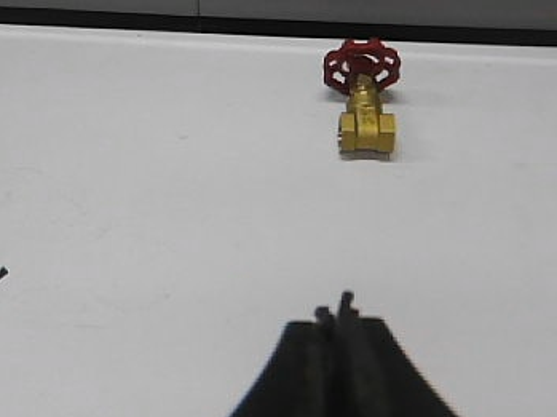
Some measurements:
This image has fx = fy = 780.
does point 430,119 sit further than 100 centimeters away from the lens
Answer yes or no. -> no
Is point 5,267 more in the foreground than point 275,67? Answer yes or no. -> yes
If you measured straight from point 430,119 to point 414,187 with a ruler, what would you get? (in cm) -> 6.8 centimeters
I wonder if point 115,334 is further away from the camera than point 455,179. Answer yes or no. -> no
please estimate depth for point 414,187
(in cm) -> 47.5 centimeters
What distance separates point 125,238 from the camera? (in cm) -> 43.9 centimeters
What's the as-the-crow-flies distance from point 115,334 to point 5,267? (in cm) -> 7.5 centimeters
